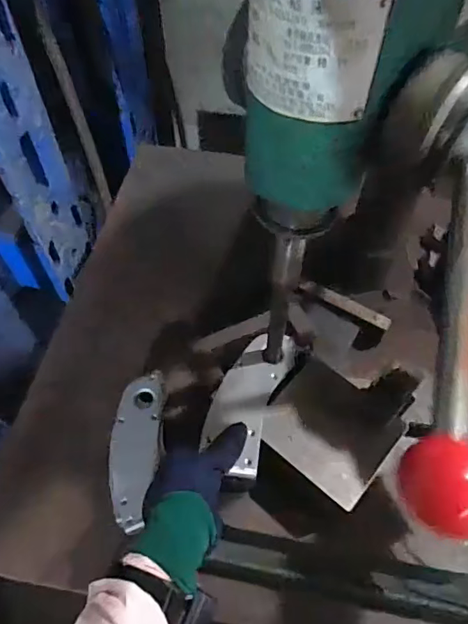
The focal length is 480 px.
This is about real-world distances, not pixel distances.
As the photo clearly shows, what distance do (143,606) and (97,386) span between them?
36.4cm

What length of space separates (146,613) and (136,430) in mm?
254

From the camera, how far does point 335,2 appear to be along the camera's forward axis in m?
0.206

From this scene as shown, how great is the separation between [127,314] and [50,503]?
27.6 centimetres

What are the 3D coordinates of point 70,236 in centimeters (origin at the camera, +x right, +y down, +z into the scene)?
(-33.6, -15.4, 97.7)

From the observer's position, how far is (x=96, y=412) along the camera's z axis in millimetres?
663

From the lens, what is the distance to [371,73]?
232 mm

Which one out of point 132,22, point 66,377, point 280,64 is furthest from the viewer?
point 132,22

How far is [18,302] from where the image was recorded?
109.4 centimetres

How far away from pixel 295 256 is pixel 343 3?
20.7 cm

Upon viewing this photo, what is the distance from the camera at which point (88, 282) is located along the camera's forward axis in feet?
2.386

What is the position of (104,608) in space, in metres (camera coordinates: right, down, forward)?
(-0.098, 0.224, 0.360)

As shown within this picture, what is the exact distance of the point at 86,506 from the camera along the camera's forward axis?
1.944 feet

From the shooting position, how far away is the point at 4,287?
98.3 cm

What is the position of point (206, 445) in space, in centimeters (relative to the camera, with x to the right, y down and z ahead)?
(-2.8, 13.7, 49.2)

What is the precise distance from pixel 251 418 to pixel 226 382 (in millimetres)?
51

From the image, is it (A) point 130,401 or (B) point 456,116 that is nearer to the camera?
(B) point 456,116

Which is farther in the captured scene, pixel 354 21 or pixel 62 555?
pixel 62 555

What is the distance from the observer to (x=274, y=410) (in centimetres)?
51.4

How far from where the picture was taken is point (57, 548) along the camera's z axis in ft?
1.824

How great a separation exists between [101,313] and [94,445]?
7.63 inches

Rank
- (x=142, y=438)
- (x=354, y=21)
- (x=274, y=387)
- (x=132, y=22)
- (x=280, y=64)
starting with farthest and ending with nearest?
(x=132, y=22) > (x=142, y=438) > (x=274, y=387) > (x=280, y=64) > (x=354, y=21)

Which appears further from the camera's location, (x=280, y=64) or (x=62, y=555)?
(x=62, y=555)
